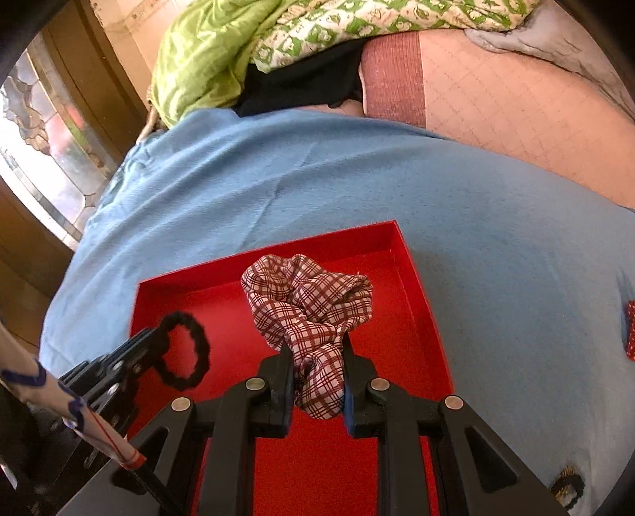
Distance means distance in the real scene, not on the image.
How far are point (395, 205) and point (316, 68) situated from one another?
0.999 ft

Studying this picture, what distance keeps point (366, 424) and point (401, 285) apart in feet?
0.43

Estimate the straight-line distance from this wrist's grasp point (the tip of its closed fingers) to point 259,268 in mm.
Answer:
51

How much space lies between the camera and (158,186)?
0.990 feet

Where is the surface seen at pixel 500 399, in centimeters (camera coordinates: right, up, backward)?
(13.4, -9.1, -11.9)

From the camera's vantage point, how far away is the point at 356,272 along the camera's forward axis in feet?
0.63

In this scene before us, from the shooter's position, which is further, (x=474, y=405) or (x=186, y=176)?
(x=186, y=176)

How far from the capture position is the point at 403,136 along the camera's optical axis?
0.29m

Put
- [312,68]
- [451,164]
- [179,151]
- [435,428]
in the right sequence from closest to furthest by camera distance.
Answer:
[435,428] → [451,164] → [312,68] → [179,151]

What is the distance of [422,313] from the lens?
144mm

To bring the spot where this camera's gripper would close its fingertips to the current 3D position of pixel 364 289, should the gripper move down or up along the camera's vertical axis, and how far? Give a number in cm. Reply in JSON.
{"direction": "up", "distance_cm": 2.9}

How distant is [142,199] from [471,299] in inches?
17.27

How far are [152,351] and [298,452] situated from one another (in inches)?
4.75

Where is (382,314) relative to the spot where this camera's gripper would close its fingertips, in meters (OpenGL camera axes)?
(0.049, 0.007, -0.041)

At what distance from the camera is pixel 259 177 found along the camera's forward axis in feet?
0.90

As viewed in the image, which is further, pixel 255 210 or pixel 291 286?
pixel 255 210

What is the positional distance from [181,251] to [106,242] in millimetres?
177

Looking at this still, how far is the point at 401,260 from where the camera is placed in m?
0.17

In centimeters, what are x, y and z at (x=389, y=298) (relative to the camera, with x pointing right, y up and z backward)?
(5.7, -1.8, -17.6)

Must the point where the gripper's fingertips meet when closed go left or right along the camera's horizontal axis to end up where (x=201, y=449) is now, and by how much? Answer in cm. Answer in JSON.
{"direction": "left", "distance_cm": 3.8}

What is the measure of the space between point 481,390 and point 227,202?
0.30m

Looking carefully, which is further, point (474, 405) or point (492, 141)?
point (492, 141)

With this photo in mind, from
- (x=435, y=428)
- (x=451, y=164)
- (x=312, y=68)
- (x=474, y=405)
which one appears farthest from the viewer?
(x=312, y=68)

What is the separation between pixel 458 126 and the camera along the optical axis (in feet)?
0.88

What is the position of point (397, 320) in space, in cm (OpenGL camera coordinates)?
(6.0, -3.3, -16.6)

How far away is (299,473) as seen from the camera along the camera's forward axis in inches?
4.85

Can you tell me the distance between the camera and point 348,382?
8.1 cm
